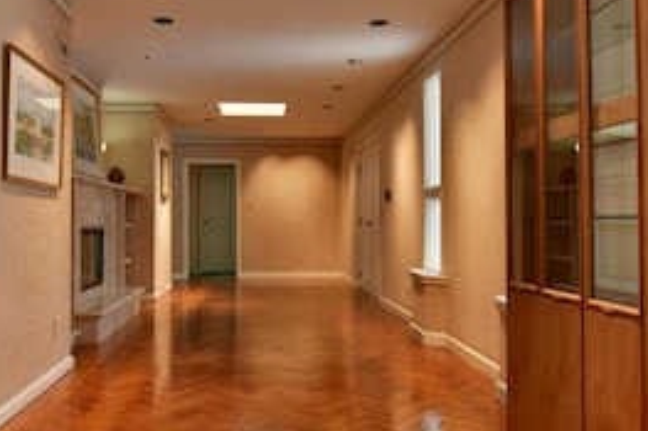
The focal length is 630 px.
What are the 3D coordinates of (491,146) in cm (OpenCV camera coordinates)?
(119, -50, 469)

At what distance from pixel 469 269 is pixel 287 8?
2.50 metres

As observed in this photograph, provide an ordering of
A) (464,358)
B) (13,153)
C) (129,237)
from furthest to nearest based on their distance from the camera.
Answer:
(129,237) > (464,358) > (13,153)

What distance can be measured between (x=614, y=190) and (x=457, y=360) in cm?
308

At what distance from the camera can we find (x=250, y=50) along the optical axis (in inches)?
238

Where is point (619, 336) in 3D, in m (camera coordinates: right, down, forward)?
(1.03, 0.43, 2.32)

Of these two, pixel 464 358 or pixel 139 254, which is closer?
pixel 464 358

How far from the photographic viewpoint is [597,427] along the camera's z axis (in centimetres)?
245

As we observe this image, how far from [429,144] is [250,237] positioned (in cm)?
652

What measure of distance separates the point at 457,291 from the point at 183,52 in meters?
3.41

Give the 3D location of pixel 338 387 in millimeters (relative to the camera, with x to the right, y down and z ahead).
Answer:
(78, 1170, 4322)

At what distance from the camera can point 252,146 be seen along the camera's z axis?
12425 mm

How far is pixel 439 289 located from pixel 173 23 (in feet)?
10.8

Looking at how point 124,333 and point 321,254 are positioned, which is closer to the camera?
point 124,333

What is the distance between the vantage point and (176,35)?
5.49m

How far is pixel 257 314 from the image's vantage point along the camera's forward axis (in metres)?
7.73

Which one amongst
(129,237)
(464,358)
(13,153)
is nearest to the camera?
(13,153)

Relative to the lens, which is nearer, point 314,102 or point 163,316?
point 163,316

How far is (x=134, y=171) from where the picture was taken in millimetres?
8513

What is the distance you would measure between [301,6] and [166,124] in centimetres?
599

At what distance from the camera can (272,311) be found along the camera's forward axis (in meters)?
7.96

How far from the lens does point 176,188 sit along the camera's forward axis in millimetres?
12081

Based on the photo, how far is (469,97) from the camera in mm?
5110
